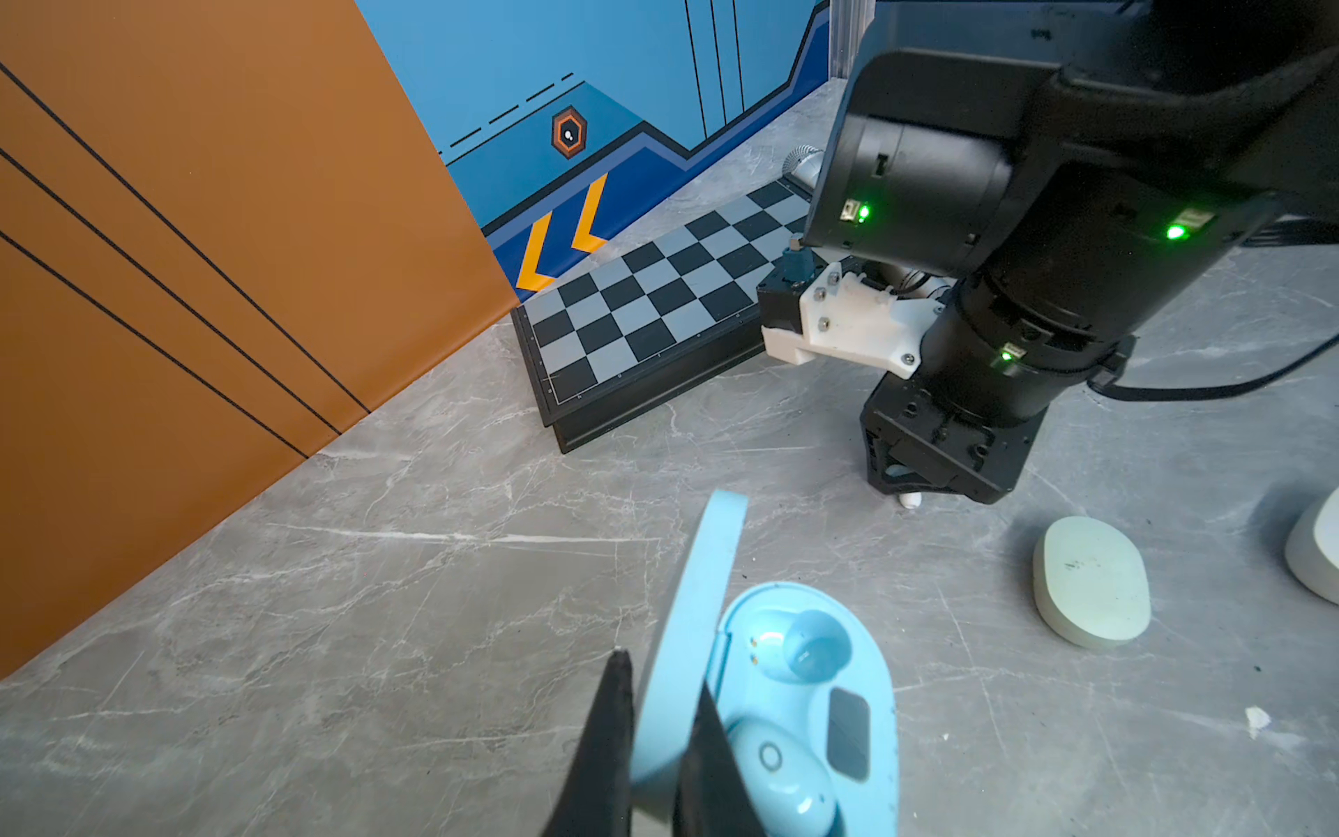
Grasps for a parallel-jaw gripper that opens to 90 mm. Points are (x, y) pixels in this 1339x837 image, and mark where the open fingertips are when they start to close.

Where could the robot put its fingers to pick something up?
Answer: [[1004, 568], [1157, 608]]

